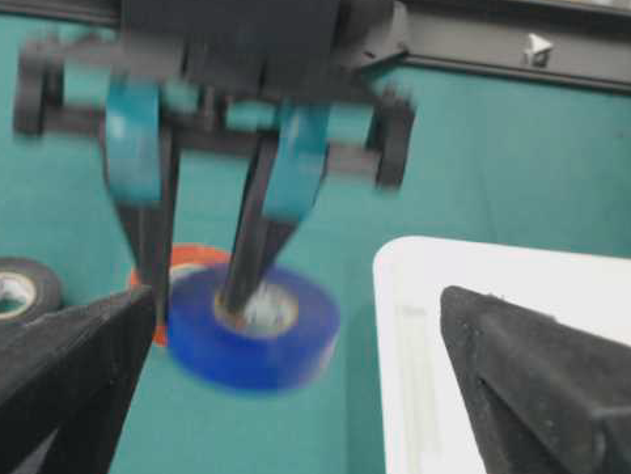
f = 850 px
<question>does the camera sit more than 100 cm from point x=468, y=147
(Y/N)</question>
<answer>N</answer>
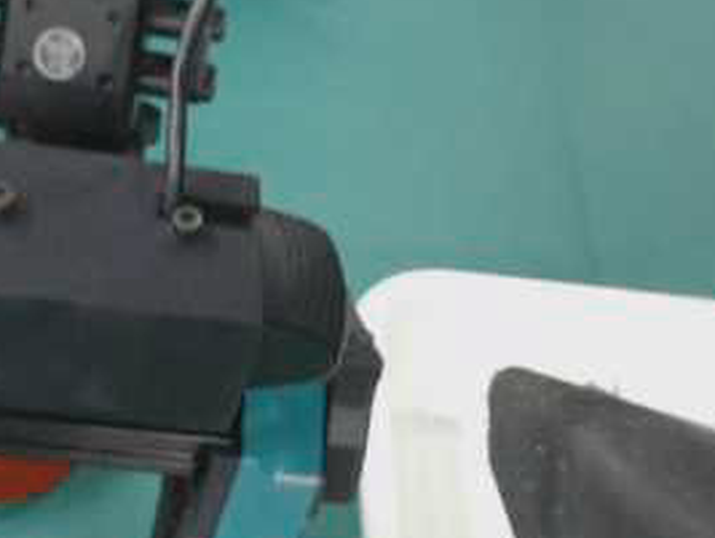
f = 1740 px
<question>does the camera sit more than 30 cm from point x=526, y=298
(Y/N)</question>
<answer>Y</answer>
